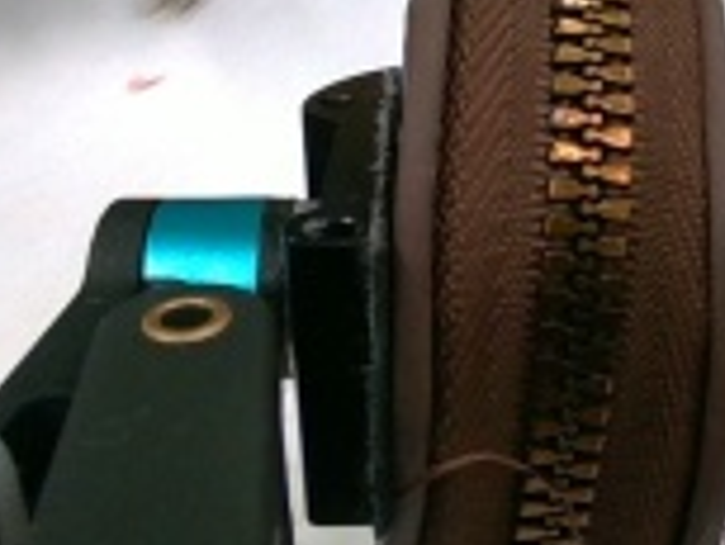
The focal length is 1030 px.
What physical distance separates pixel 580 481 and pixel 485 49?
0.117 feet

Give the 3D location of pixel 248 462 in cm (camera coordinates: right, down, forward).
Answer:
(-0.6, 1.1, 6.2)

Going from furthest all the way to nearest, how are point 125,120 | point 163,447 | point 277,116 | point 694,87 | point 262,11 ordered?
point 262,11 > point 125,120 > point 277,116 > point 694,87 > point 163,447

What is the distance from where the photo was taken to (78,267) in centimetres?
28.5

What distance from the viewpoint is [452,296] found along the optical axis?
0.080 metres

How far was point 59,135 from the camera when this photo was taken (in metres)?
0.339

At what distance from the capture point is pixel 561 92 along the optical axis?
81 mm

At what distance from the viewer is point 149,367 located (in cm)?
7.1

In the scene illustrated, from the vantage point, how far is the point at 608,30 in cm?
8.4

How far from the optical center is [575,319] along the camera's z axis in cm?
7.8

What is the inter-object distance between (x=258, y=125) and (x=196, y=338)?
240 millimetres

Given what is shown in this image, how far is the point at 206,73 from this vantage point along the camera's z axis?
1.116 feet

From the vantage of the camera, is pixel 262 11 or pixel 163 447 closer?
pixel 163 447

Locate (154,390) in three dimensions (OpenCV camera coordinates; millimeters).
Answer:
(-13, 8, 69)

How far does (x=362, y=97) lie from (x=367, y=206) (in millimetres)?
19

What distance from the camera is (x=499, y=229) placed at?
7.9 cm

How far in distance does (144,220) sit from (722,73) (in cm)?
5.3

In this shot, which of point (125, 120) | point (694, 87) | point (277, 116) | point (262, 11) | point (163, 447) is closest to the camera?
point (163, 447)

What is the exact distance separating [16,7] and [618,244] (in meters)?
0.391

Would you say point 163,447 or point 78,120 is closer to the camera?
point 163,447

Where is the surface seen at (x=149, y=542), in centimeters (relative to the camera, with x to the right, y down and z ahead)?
(-1.1, 1.4, 5.6)

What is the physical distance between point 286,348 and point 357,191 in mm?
15
